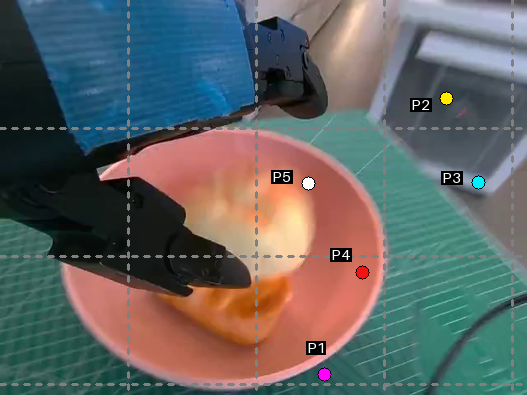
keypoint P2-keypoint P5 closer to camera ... keypoint P5
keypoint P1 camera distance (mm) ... 234
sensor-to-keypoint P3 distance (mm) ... 1172
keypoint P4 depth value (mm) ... 212
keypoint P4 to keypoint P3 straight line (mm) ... 1209
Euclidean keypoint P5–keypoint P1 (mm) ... 146
